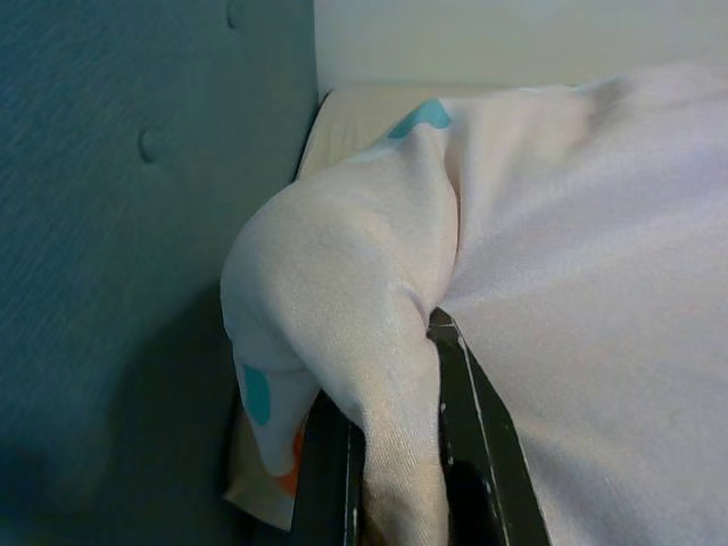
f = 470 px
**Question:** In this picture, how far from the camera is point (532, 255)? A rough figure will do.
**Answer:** 0.12 metres

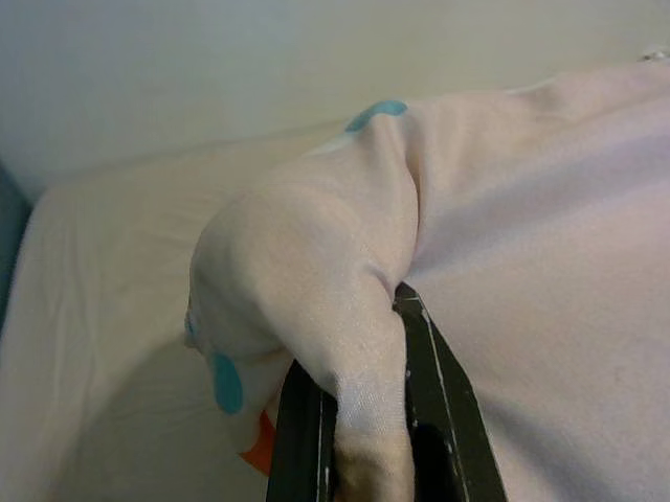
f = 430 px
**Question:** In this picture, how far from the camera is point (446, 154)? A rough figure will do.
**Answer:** 0.12 metres

